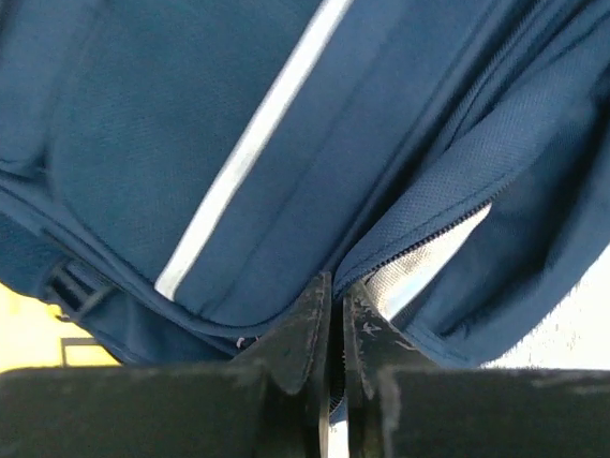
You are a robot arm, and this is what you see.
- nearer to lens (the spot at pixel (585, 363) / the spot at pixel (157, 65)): The spot at pixel (157, 65)
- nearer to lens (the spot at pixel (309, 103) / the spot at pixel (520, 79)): The spot at pixel (520, 79)
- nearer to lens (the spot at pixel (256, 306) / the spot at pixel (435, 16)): The spot at pixel (435, 16)
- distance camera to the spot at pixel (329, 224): 0.183 meters
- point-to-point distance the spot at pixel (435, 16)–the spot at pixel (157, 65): 0.126 meters
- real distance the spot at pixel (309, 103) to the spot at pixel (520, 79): 0.081 meters
